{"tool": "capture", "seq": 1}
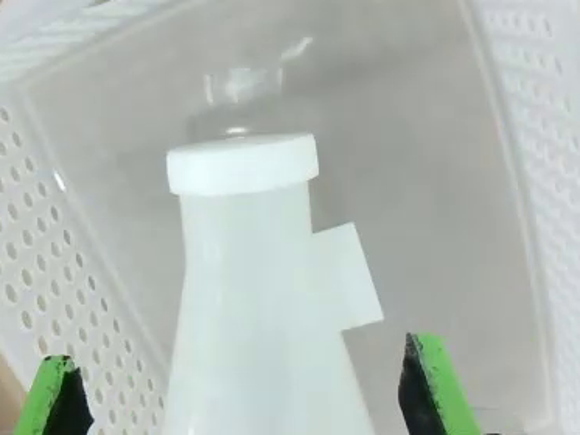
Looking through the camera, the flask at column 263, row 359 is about 0.193 meters away.
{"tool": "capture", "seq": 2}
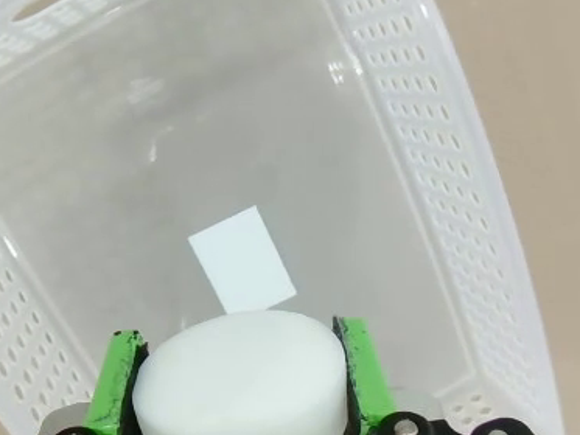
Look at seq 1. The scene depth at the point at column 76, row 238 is 0.240 meters.
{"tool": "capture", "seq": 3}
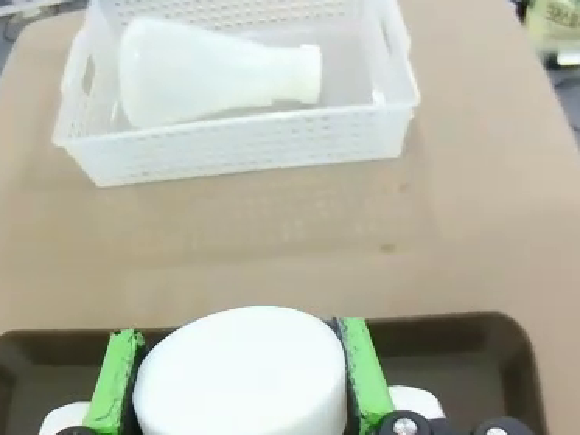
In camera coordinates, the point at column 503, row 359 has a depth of 0.348 meters.
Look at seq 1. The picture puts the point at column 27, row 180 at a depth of 0.217 meters.
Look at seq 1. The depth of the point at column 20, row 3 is 0.139 meters.
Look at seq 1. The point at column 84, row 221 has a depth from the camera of 0.242 meters.
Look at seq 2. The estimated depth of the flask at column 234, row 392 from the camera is 0.126 meters.
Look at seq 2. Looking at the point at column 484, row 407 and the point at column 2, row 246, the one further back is the point at column 484, row 407.
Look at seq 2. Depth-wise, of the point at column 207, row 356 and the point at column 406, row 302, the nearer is the point at column 207, row 356.
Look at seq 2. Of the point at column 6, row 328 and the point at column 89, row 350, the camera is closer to the point at column 6, row 328.
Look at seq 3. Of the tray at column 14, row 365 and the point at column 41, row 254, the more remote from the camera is the point at column 41, row 254.
